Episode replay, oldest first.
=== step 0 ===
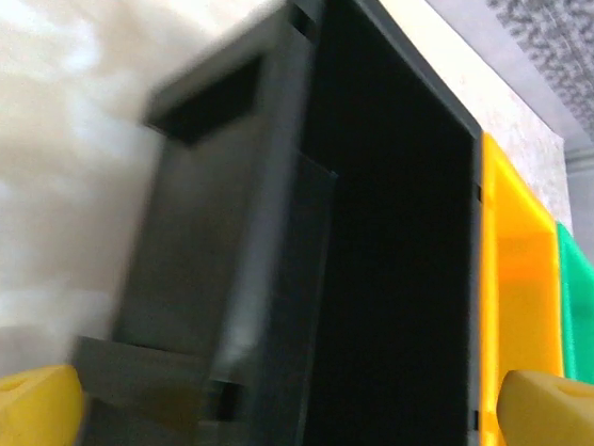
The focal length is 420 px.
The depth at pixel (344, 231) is 0.216 m.
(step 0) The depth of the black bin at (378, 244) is 0.202 m.
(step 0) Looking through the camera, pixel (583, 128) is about 0.646 m away.
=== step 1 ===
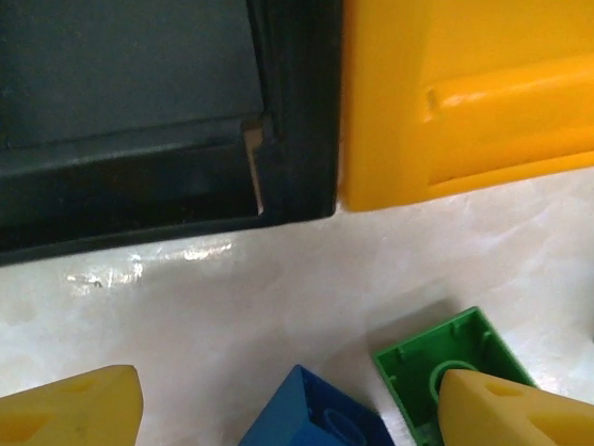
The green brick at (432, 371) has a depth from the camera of 0.108 m.
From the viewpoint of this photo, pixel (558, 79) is 0.072 m away.
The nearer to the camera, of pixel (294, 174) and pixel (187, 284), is pixel (294, 174).
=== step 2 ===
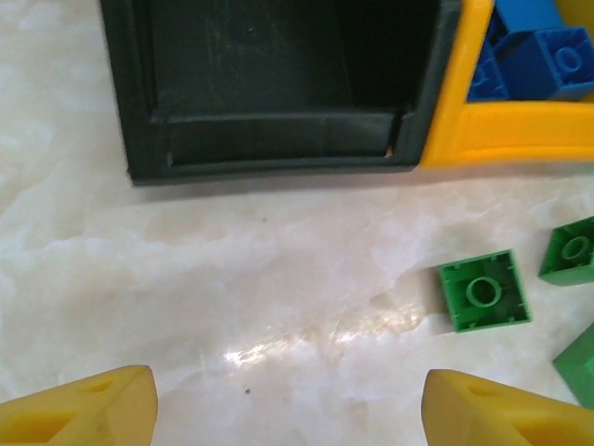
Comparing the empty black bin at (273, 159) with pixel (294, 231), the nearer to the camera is the empty black bin at (273, 159).
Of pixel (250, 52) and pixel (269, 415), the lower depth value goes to pixel (269, 415).
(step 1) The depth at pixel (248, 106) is 0.111 m.
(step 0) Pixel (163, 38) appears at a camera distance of 0.169 m.
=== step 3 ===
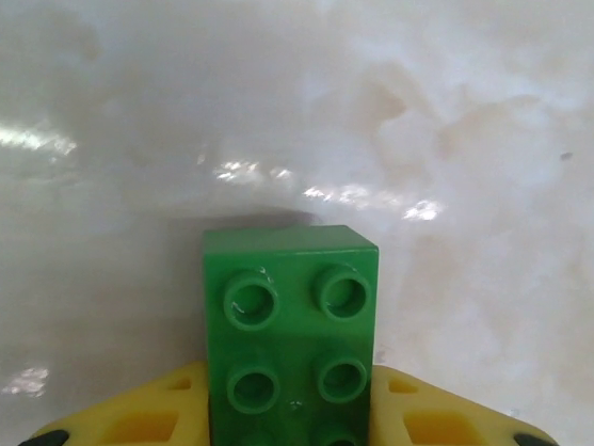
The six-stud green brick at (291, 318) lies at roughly 0.075 m from the camera.
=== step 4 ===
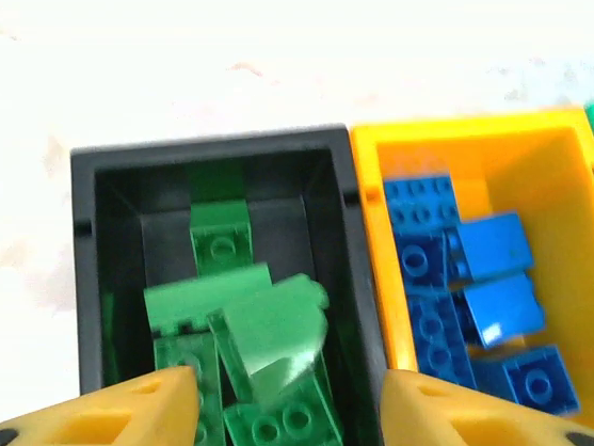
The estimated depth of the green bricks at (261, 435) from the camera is 0.190 m.
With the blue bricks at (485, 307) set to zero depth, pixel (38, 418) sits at -0.158 m.
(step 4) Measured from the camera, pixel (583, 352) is 0.212 m away.
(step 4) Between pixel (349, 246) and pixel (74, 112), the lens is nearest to pixel (349, 246).
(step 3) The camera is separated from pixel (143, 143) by 0.087 m.
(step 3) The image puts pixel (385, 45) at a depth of 0.100 m.
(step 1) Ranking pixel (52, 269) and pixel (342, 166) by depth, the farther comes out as pixel (52, 269).
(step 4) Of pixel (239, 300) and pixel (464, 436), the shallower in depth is pixel (464, 436).
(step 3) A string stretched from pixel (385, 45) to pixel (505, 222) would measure 0.061 m.
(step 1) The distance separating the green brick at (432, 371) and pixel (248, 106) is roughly 0.085 m.
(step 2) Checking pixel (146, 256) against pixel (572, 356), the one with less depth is pixel (146, 256).
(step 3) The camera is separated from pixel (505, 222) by 0.121 m.
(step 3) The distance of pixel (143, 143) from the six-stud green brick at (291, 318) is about 0.047 m.
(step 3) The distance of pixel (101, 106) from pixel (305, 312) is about 0.057 m.
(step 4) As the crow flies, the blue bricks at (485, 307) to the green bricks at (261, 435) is 0.133 m.
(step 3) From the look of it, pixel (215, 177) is 0.093 m from the camera.
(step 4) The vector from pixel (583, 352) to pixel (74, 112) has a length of 0.317 m.
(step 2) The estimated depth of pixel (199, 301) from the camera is 0.175 m.
